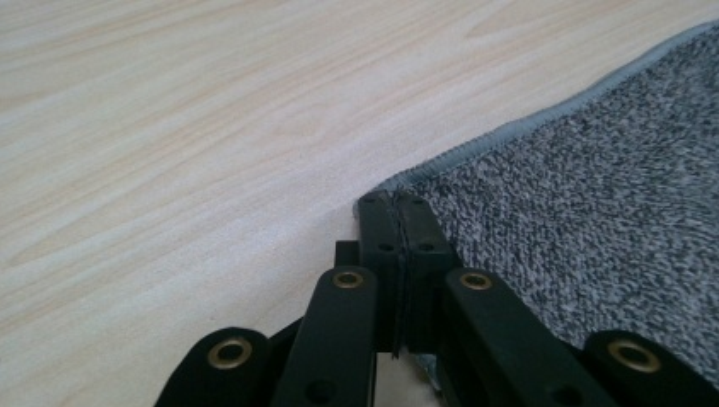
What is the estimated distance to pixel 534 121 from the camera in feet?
0.405

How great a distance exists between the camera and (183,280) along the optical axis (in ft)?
0.377

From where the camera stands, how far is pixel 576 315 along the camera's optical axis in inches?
3.57

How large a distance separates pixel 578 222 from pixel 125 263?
136 millimetres

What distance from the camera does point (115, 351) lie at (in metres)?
0.108

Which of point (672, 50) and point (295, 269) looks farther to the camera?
point (672, 50)

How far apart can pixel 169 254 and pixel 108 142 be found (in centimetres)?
5.1

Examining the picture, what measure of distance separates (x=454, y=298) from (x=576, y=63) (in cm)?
12.3

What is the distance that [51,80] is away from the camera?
0.144m

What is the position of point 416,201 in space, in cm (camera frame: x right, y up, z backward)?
(1.5, 0.0, -9.8)

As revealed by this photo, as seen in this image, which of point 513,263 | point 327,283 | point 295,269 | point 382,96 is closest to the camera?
point 327,283

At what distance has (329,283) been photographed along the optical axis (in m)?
0.072

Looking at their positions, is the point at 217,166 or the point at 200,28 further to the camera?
the point at 200,28

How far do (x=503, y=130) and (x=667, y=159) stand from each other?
0.156ft

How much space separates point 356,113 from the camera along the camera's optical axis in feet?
0.447

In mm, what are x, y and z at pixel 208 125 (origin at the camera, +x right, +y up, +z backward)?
(-55, 29, -135)

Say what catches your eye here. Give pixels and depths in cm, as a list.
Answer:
- mat (595,205): 10.3 cm

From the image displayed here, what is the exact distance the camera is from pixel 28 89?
0.142 metres
